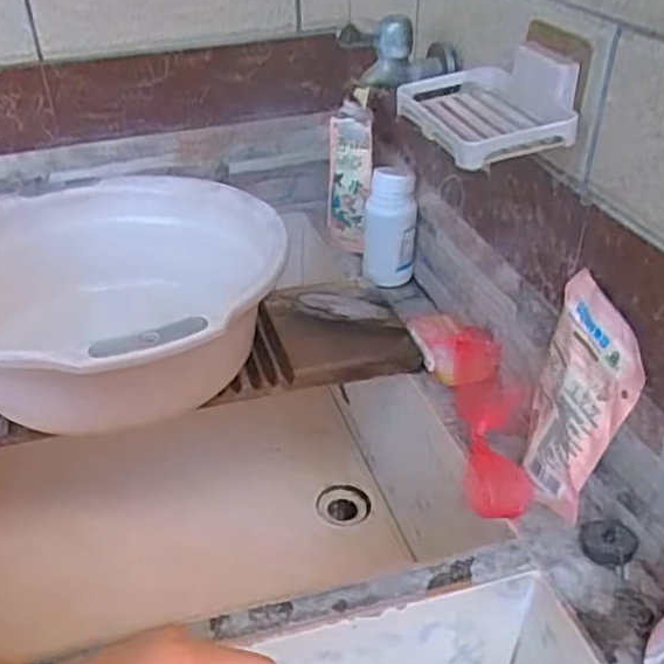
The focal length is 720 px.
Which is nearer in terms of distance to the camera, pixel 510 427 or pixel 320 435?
pixel 510 427

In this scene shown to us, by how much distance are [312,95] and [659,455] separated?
24.23 inches

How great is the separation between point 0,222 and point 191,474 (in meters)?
0.343

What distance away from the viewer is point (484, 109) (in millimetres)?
559

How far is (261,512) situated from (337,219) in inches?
13.94

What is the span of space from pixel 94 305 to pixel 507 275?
16.14 inches

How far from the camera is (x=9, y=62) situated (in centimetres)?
78.2

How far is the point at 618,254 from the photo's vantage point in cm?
47.5

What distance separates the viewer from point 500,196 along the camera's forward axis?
1.985ft

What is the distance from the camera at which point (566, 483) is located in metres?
0.501

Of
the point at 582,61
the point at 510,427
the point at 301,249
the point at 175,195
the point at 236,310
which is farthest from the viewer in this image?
the point at 301,249

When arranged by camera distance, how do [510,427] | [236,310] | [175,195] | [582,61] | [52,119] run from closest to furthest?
1. [582,61]
2. [236,310]
3. [510,427]
4. [175,195]
5. [52,119]

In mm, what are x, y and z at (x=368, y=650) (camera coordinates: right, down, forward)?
(26, 221, 490)

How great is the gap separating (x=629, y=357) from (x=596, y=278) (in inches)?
2.79

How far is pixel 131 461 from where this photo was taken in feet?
2.711

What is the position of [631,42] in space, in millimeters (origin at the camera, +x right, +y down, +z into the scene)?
(168, -162, 431)

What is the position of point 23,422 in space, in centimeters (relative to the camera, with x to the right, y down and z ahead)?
(-24.9, 7.3, 56.6)

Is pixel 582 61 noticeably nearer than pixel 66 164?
Yes

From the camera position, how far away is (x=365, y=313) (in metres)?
0.733

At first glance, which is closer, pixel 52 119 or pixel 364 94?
pixel 364 94

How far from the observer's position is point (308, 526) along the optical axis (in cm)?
78.3

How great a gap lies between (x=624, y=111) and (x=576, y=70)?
0.133ft

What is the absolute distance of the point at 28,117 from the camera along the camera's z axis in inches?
32.17
